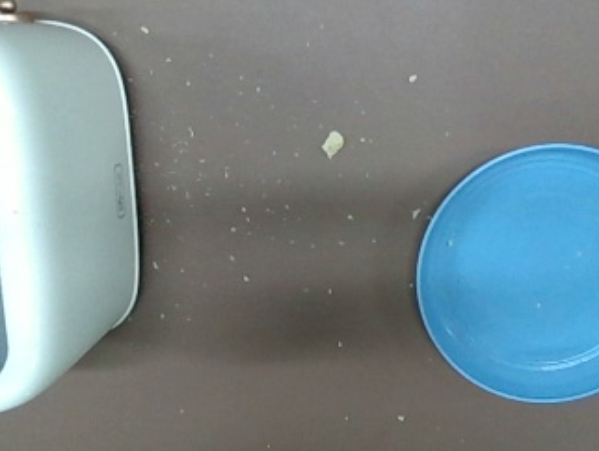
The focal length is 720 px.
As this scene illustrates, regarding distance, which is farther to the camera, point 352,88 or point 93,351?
point 93,351

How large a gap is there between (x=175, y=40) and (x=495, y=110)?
0.783ft

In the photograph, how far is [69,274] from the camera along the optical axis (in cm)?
43.8

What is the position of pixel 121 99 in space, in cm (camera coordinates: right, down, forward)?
(-12.5, -9.0, 52.3)

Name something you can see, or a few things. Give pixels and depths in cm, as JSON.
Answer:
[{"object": "toaster", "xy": [53, 209], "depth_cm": 41.7}]

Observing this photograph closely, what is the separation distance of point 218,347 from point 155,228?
106 millimetres

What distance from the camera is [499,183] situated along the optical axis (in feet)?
1.702

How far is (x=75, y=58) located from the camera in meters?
0.471

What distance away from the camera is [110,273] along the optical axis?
502 millimetres

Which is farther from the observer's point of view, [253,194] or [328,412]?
[328,412]

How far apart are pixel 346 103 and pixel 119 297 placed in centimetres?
21.3

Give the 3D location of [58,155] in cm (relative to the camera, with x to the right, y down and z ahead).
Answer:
(-13.6, -4.0, 42.4)

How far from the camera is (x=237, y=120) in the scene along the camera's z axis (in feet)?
1.765

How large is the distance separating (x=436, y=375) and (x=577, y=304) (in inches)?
4.87

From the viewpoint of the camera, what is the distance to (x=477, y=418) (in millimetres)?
574

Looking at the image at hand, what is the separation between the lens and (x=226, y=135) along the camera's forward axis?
0.541m

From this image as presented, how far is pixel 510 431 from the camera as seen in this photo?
1.881ft
